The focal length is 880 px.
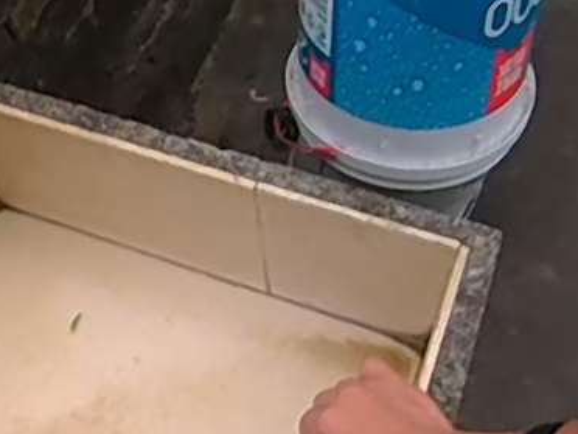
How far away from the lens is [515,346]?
1.372 metres

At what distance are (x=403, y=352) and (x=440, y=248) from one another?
0.186 meters

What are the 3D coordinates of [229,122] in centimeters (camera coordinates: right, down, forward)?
(-11.2, -17.8, 161.7)

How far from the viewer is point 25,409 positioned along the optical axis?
845 mm

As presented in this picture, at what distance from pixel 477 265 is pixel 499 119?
0.394m

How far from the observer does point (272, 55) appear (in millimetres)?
1720

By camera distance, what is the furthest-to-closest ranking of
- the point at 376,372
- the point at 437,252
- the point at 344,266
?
1. the point at 344,266
2. the point at 437,252
3. the point at 376,372

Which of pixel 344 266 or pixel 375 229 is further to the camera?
pixel 344 266

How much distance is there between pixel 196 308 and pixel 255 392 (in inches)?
4.18

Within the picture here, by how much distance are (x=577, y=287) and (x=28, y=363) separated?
0.908m

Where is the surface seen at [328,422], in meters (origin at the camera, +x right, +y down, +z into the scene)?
(0.026, 0.137, 0.601)

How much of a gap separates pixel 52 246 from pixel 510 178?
902 mm

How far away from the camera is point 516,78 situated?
1.002 meters

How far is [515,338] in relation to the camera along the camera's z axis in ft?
4.516

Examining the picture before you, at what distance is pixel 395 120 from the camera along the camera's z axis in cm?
99.9

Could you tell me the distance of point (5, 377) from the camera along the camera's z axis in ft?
2.844

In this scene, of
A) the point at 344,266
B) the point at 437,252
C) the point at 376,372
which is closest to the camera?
the point at 376,372

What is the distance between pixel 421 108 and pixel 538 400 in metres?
0.573

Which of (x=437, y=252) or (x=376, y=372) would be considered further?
(x=437, y=252)

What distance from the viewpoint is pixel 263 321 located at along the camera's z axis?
87.9 cm

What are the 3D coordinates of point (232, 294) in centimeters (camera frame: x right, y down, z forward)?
(-5.8, 7.7, 89.3)

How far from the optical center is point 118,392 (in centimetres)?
85.7
